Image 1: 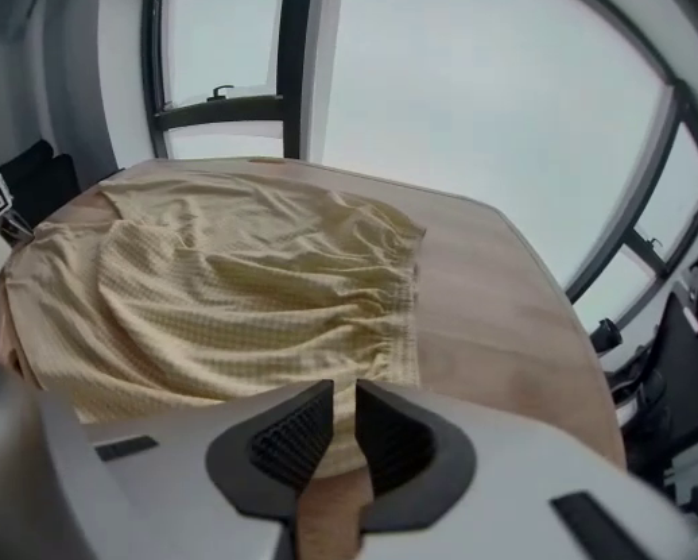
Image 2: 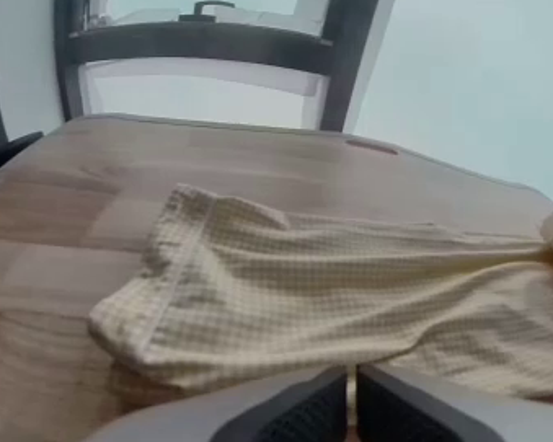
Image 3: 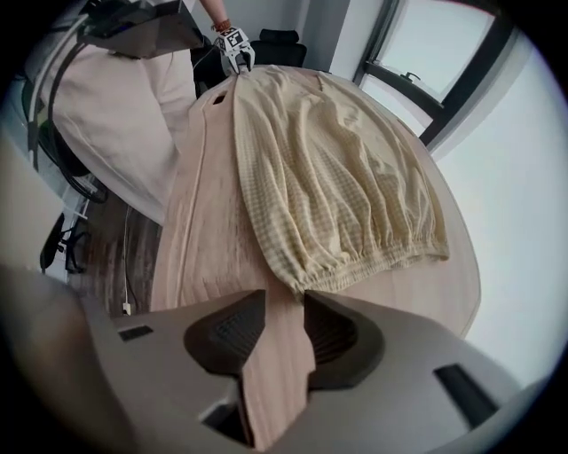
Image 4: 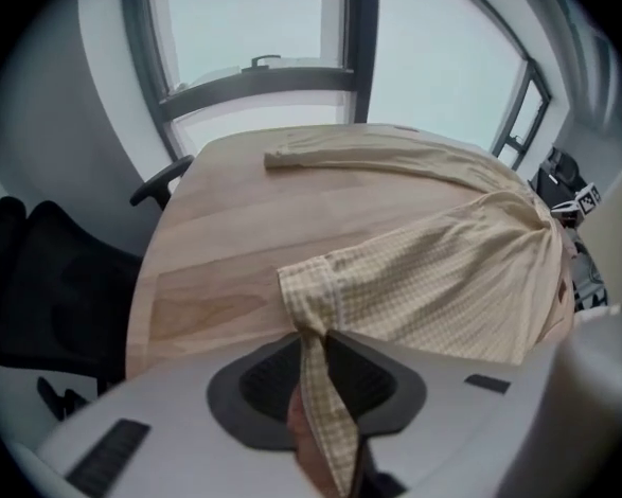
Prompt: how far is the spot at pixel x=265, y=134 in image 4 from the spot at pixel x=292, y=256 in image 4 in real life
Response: In the real scene, the spot at pixel x=292, y=256 in image 4 and the spot at pixel x=265, y=134 in image 4 are separated by 429mm, point to point.

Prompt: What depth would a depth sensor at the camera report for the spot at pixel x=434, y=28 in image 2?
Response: Looking through the camera, the spot at pixel x=434, y=28 in image 2 is about 591mm away.

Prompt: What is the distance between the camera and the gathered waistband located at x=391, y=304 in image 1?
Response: The range from the camera to the gathered waistband located at x=391, y=304 in image 1 is 187mm.

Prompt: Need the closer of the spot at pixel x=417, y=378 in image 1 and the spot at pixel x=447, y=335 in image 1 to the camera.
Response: Between the spot at pixel x=417, y=378 in image 1 and the spot at pixel x=447, y=335 in image 1, the lens is nearest to the spot at pixel x=417, y=378 in image 1.

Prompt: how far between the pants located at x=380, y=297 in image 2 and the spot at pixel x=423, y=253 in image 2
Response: The straight-line distance between the pants located at x=380, y=297 in image 2 and the spot at pixel x=423, y=253 in image 2 is 86mm.

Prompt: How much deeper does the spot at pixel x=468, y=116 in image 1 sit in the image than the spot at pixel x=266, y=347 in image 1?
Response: The extra depth of the spot at pixel x=468, y=116 in image 1 over the spot at pixel x=266, y=347 in image 1 is 444mm.

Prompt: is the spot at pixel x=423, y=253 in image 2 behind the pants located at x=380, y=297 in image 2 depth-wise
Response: Yes

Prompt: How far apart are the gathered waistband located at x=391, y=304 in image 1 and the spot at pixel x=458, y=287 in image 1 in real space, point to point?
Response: Measured in 3D, the distance from the gathered waistband located at x=391, y=304 in image 1 to the spot at pixel x=458, y=287 in image 1 is 98mm.

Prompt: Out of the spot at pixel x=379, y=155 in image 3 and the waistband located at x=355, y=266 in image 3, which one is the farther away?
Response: When the spot at pixel x=379, y=155 in image 3 and the waistband located at x=355, y=266 in image 3 are compared by camera distance, the farther is the spot at pixel x=379, y=155 in image 3.

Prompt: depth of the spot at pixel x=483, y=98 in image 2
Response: Looking through the camera, the spot at pixel x=483, y=98 in image 2 is about 680mm away.

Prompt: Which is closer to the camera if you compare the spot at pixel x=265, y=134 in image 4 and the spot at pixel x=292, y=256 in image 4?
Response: In the depth comparison of the spot at pixel x=265, y=134 in image 4 and the spot at pixel x=292, y=256 in image 4, the closer one is the spot at pixel x=292, y=256 in image 4.

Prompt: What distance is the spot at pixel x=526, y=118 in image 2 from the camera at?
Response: The z-distance from the camera to the spot at pixel x=526, y=118 in image 2 is 669mm.

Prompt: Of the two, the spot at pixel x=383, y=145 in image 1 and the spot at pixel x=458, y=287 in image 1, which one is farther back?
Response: When the spot at pixel x=383, y=145 in image 1 and the spot at pixel x=458, y=287 in image 1 are compared by camera distance, the farther is the spot at pixel x=383, y=145 in image 1.

